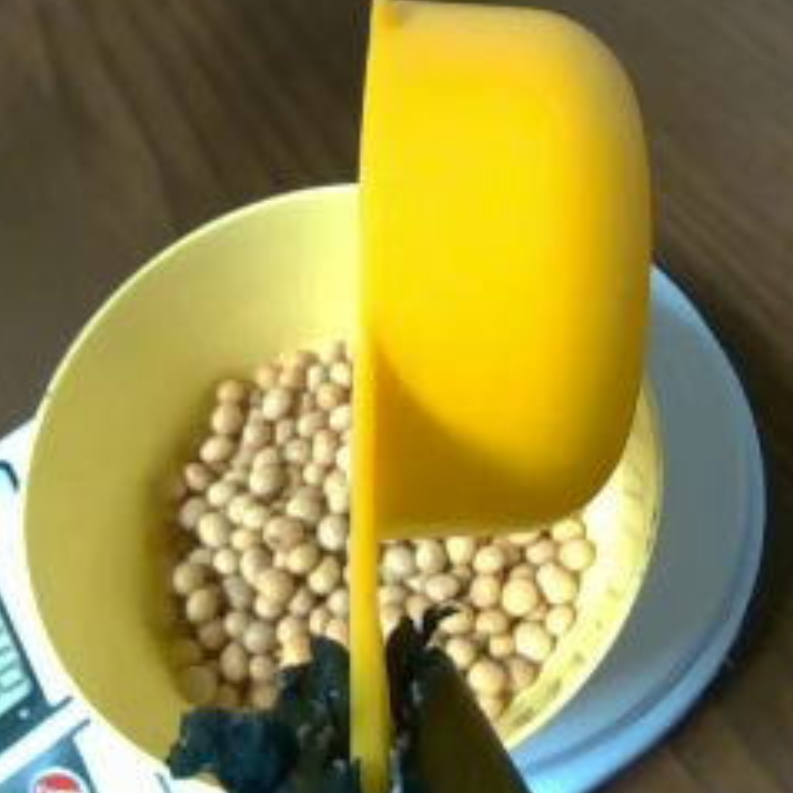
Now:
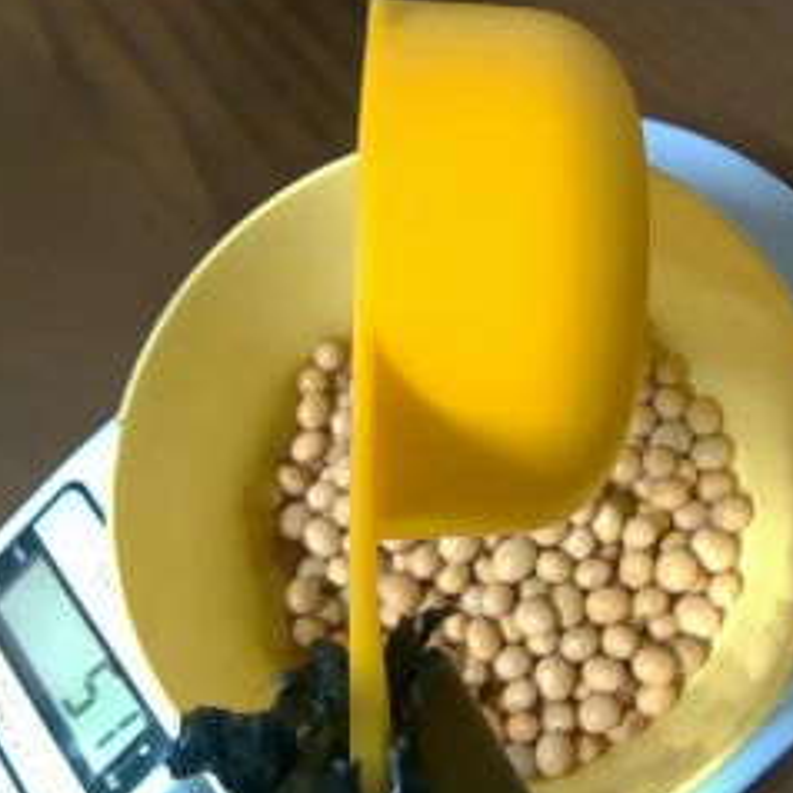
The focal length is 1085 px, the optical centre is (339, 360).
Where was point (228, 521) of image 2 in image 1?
[131, 508]
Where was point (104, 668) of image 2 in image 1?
[1, 633]
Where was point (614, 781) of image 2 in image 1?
hidden
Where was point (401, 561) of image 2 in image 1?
[282, 558]
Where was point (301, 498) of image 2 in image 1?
[202, 493]
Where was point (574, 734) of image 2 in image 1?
hidden
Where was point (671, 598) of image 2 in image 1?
[511, 621]
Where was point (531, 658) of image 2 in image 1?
hidden
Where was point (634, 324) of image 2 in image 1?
moved
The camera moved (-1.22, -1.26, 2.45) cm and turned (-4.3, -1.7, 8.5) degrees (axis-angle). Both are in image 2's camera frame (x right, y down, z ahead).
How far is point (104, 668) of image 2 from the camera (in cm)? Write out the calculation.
Match in image 1: (1, 633)
Lens distortion: small
With the camera's turn undone = (1, 633) rotated by (4.3, 1.7, -8.5) degrees = (78, 589)
Parallax in y = 589 - 668 = -79 px
Pixels from centre = 589 - 360 = 229 px
Depth = (focal length · move down - pixels from centre · move ahead) / parallax = (1085 · (-1.26) - 229 · 2.45) / (-79) = (-1367.1 - 561.05) / (-79) = -1928.15 / (-79) = 24.4 cm
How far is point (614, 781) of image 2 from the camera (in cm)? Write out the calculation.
Match in image 1: hidden, so can't triangulate
Depth by eye ≈ 16.7 cm
